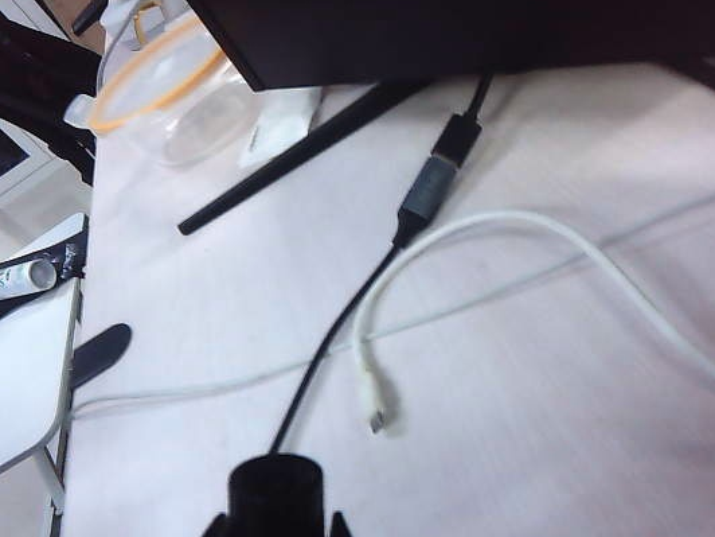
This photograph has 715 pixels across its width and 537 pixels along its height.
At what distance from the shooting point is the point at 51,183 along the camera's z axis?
3015 millimetres

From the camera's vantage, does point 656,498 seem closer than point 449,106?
Yes

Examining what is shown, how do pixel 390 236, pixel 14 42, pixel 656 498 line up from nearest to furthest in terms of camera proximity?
pixel 656 498 → pixel 390 236 → pixel 14 42

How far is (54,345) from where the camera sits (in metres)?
1.194

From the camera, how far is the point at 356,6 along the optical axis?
13.97 inches

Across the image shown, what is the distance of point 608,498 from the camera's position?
21.7 cm

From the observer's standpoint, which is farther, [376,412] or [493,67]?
[493,67]

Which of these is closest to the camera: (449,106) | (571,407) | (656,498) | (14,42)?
(656,498)

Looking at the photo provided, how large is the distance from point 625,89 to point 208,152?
1.155ft

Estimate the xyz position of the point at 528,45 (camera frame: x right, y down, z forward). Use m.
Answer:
(0.088, -0.114, 0.322)

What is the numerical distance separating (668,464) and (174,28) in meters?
0.556

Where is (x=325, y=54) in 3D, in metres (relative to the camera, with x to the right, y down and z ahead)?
(-0.021, -0.140, 0.407)

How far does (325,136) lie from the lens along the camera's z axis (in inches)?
18.34

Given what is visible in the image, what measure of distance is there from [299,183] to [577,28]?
219 millimetres

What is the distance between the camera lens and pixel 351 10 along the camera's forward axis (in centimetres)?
35.9

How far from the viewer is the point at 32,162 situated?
313.1 centimetres

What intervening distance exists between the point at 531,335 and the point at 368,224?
141 mm

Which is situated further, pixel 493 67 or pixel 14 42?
pixel 14 42

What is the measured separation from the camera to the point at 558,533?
0.712 ft

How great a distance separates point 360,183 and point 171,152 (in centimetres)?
23.8

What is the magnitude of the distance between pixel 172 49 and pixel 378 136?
0.248 m

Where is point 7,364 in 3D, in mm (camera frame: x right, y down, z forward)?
(-718, 196, 1236)

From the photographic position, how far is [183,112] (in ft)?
1.638
